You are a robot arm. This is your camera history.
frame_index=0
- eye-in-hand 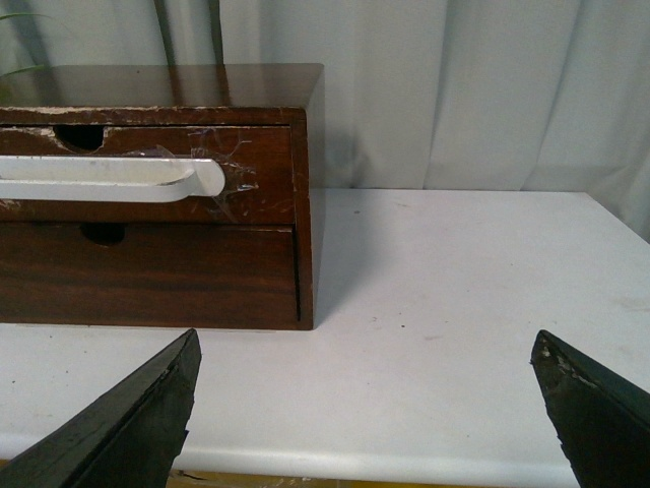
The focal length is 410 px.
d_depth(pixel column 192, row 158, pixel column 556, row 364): 21.5 centimeters
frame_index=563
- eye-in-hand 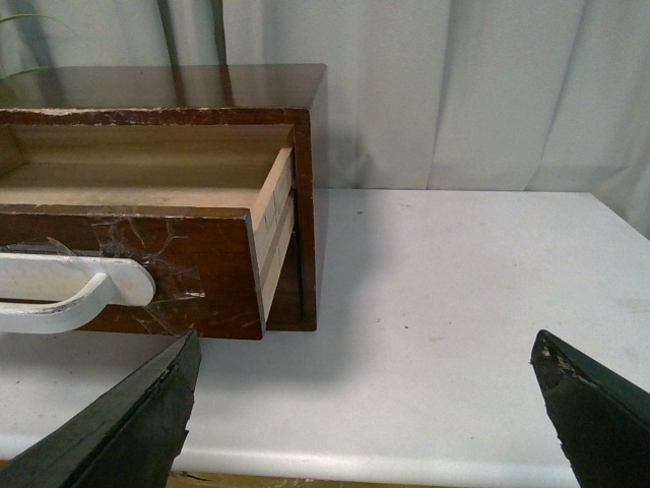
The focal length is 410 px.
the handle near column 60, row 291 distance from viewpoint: 21.1 centimeters
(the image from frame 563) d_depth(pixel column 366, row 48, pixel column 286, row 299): 17.8 centimeters
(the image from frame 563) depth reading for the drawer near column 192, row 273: 20.1 centimeters
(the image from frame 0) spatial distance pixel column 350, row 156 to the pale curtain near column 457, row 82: 18.7 centimeters
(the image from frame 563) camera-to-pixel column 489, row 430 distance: 30.7 centimeters
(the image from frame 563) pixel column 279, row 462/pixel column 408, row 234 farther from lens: pixel column 408, row 234
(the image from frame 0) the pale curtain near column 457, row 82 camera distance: 56.9 centimeters
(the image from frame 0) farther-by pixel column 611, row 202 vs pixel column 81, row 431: 58.4 centimeters
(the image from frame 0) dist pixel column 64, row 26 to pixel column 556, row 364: 71.1 centimeters
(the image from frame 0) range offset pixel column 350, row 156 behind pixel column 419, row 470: 36.1 centimeters
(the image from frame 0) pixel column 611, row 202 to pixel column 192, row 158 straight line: 66.4 centimeters
